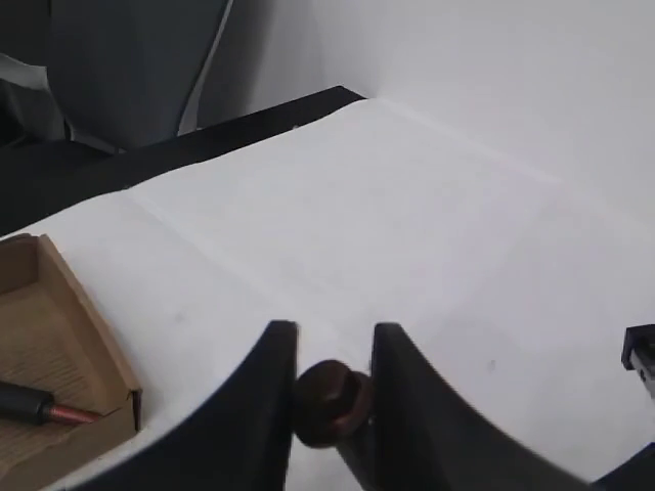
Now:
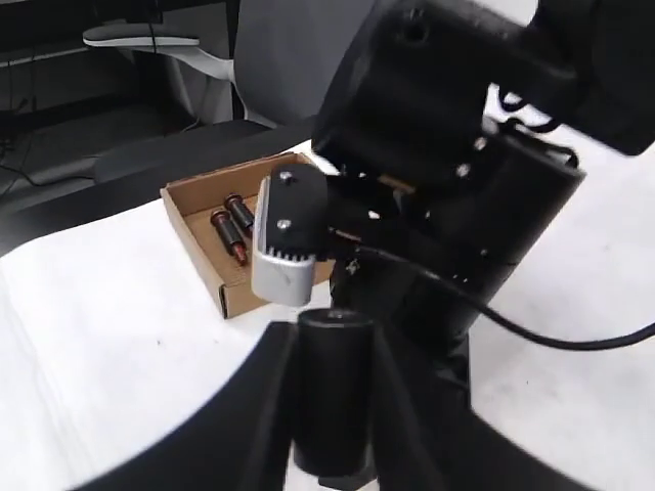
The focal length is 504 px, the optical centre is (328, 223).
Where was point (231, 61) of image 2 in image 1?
[45, 69]
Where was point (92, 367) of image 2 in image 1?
out of view
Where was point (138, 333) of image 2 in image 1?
out of view
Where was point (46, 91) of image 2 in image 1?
out of view
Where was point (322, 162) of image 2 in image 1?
[105, 239]
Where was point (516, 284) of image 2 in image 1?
hidden
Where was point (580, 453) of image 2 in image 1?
out of view
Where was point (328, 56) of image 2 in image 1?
[159, 70]
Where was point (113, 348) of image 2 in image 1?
out of view
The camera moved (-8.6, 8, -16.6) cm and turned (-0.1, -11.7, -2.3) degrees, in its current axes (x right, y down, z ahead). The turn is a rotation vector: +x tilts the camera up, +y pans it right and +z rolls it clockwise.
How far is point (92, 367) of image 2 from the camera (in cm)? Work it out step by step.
Same point in image 1: out of view, so can't triangulate
Estimated depth ≈ 36.9 cm
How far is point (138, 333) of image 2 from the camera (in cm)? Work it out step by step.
Same point in image 1: out of view, so can't triangulate
Estimated depth ≈ 39.4 cm
